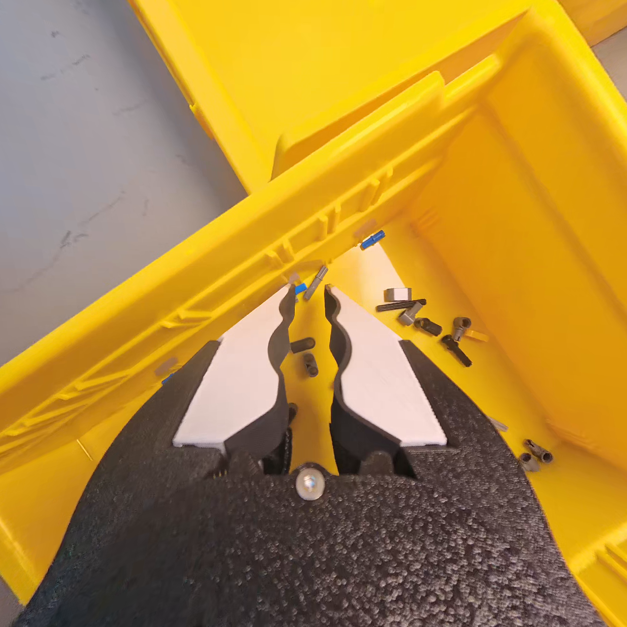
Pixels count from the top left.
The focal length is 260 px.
Can you tell how far the point at (x=133, y=343) is from the camera? Round it.
0.10m
How much further from the lens than the point at (x=166, y=469) is the point at (x=487, y=287)? Round it.
0.09m
i need the depth for the yellow bin at (x=203, y=288)
Round it.
0.09m
Is the point at (x=86, y=361) less than 0.04m out from the lens?
no
Is the point at (x=140, y=170) nearer to the camera than the point at (x=578, y=54), or the other way round?
the point at (x=578, y=54)
Guess how far the point at (x=546, y=304) is from the lens. Round it.
0.12m
The yellow bin at (x=203, y=288) to the point at (x=140, y=170), how far? Round it.
0.14m
